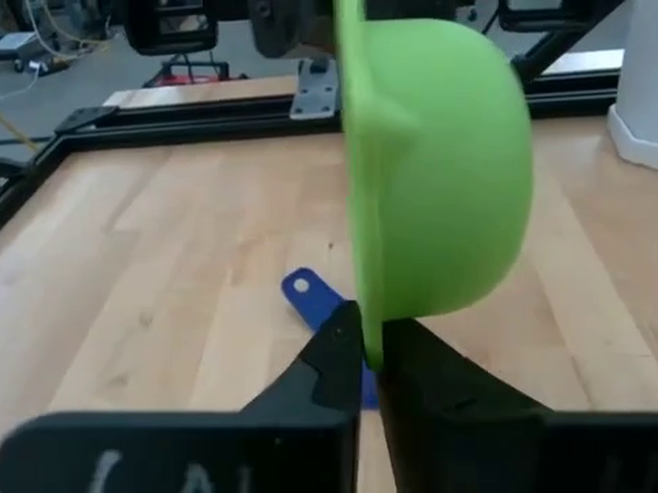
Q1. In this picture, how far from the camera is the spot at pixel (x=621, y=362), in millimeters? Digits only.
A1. 259

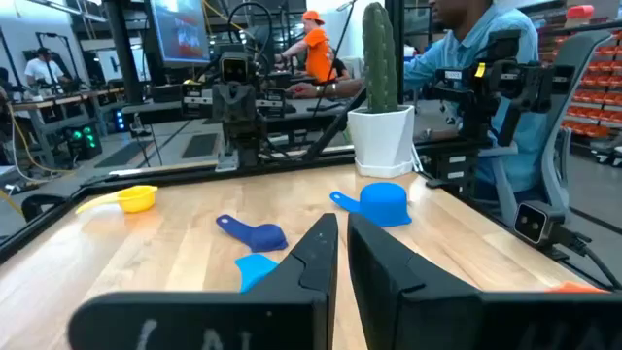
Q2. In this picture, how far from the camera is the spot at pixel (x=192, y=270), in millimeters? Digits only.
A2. 404

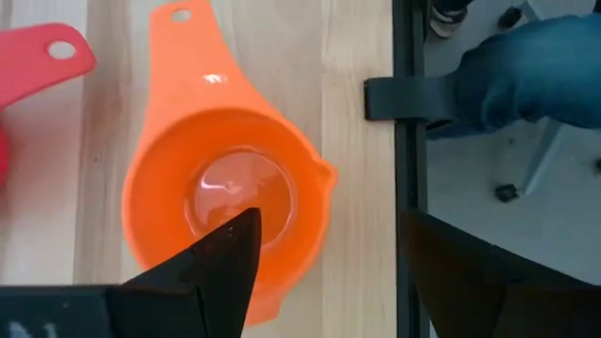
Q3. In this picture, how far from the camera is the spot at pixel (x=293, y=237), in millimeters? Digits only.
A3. 164

